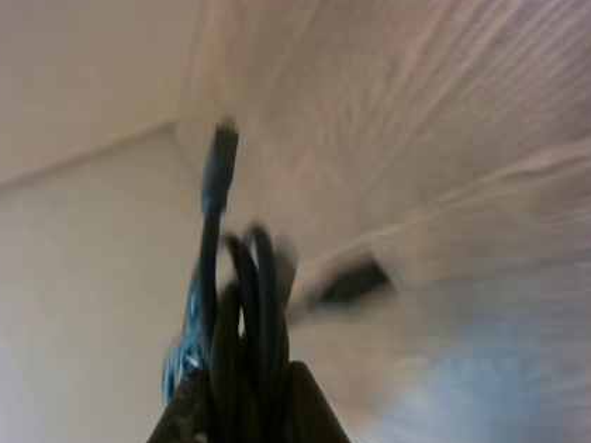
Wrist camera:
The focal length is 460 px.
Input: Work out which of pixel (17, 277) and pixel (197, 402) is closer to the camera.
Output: Pixel (197, 402)
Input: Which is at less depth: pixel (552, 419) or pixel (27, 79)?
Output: Pixel (552, 419)
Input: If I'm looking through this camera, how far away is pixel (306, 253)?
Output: 68.2 centimeters
